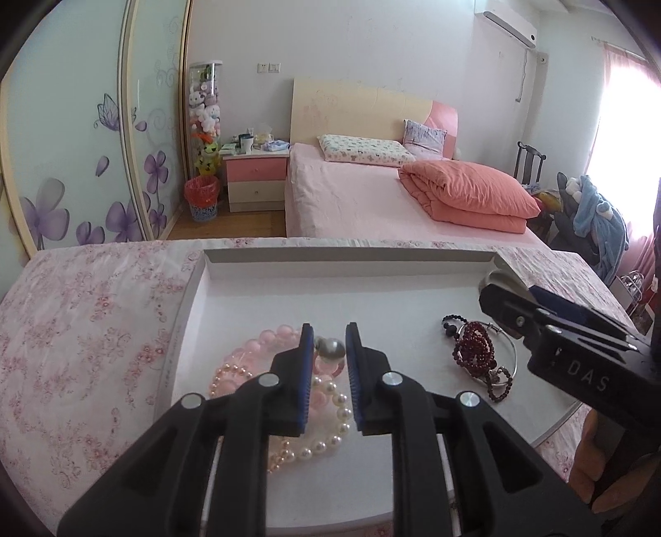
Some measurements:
<question>Distance to the folded orange quilt at (467, 194) exceeds distance to the small silver ball ornament at (331, 348) by how much?</question>
<answer>34.3 inches</answer>
<question>Distance to the red bin at (201, 198) exceeds distance to the white tray at (351, 269) by how much?</question>
<answer>52.6 inches</answer>
<question>Distance to the bedside cabinet at (256, 174) exceeds distance to the pink bed at (372, 198) by how much?</question>
<answer>19.5 inches</answer>
<question>Distance to the point at (490, 89) exceeds distance to the point at (344, 400) by how much?</question>
<answer>62.0 inches</answer>
<question>Distance to the point at (238, 213) exceeds distance to the point at (384, 359) by how much?</question>
<answer>68.1 inches</answer>
<question>Distance to the point at (449, 142) exceeds distance to the point at (218, 181) by how much?</question>
<answer>12.9 inches</answer>
<question>depth from camera for the point at (431, 192)</question>
<answer>45.1 inches</answer>
